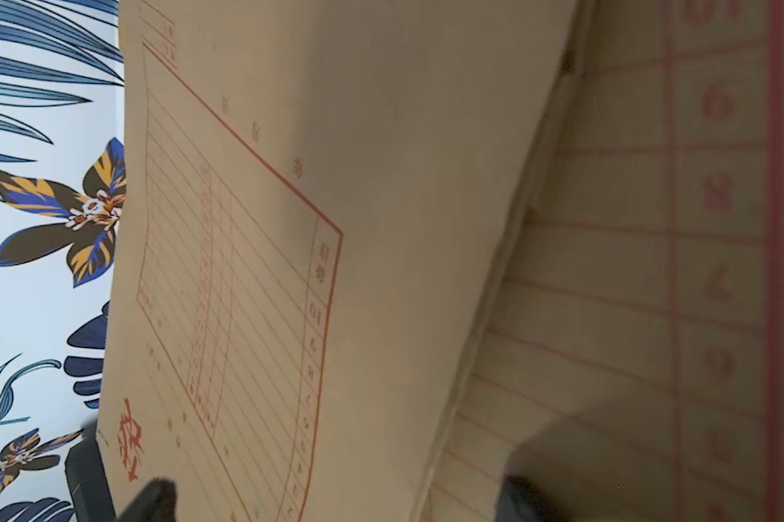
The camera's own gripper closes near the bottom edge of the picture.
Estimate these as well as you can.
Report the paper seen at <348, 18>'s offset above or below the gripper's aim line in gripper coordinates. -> up 3.0 in
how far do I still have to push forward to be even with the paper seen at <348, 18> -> 1.9 in
